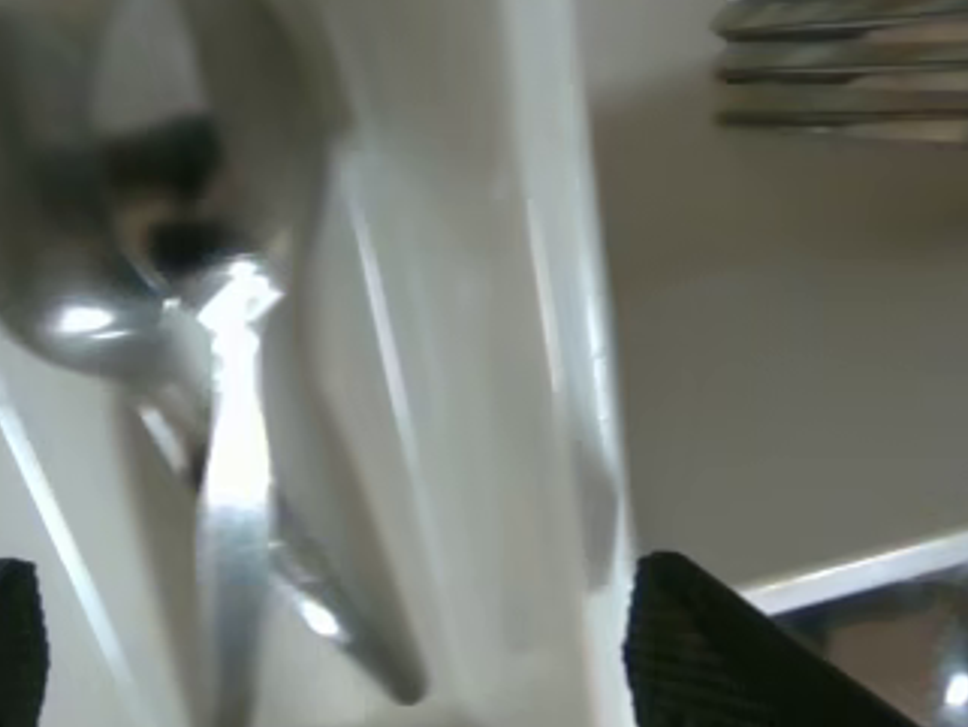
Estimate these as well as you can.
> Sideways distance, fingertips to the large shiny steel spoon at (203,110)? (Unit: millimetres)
left by 16
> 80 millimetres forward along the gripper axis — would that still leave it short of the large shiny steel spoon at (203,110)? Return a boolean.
False
